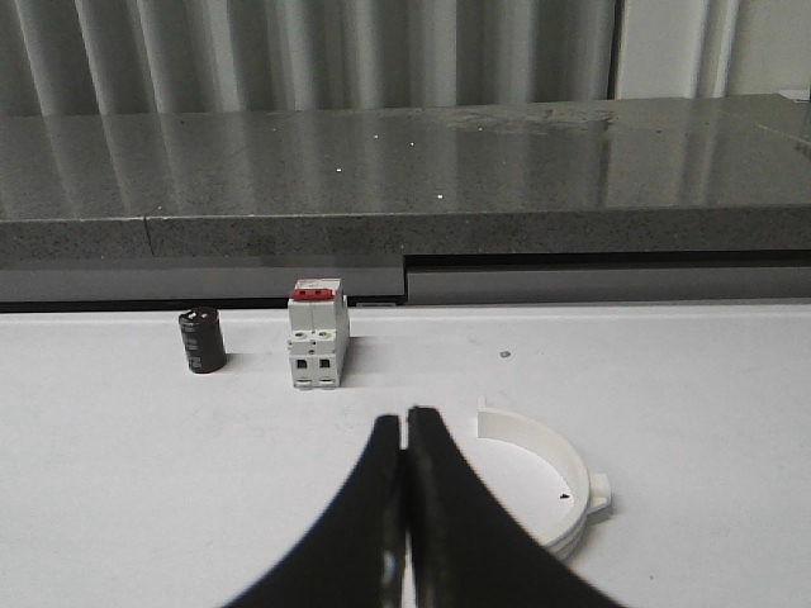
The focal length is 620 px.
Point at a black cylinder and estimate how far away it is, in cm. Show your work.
Pixel: (200, 341)
Opposite edges: (196, 307), (208, 372)
Apparent size = √((208 − 196)² + (372 − 307)²) = 66 px
True size ≈ 5.3 cm
Depth = focal length × true size ÷ apparent size = 620 × 5.3 ÷ 66 = 49.8 cm
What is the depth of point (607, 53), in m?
1.071
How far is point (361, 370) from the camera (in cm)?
49.7
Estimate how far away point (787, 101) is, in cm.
103.5
